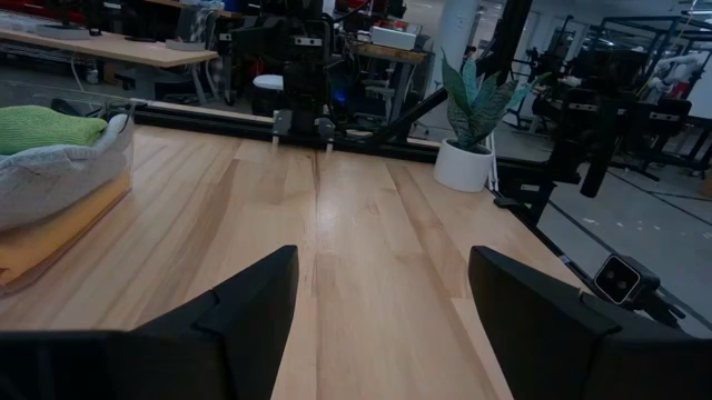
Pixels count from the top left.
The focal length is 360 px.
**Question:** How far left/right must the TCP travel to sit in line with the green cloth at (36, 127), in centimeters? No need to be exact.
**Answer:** 32 cm left

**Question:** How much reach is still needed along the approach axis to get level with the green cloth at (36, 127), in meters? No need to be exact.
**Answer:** 0.24 m

